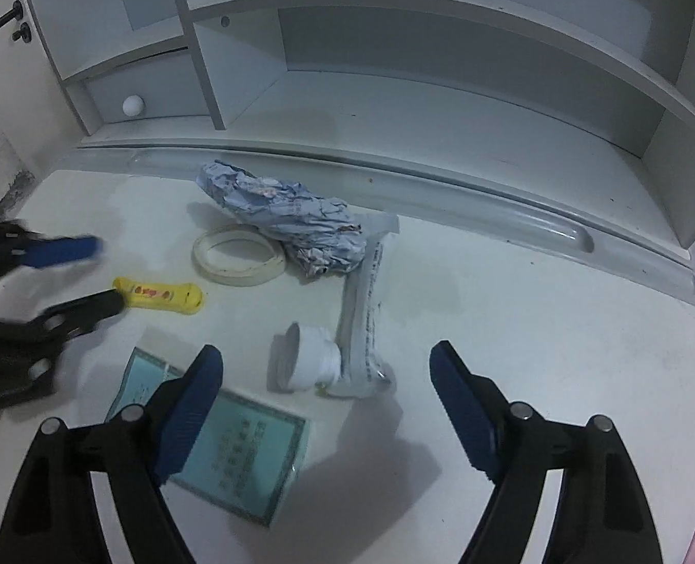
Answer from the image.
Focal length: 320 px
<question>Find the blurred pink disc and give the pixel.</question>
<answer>not found</answer>
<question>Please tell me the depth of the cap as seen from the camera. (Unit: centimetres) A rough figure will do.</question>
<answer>13 cm</answer>
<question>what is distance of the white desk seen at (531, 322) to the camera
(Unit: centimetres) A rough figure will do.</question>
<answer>16 cm</answer>
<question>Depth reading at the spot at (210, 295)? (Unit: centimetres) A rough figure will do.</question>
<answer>17 cm</answer>
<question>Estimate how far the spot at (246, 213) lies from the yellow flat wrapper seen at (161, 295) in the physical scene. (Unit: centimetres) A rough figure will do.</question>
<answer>7 cm</answer>
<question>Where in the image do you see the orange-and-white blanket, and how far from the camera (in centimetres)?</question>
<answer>orange-and-white blanket not found</answer>
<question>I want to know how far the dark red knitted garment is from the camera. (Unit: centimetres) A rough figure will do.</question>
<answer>not found</answer>
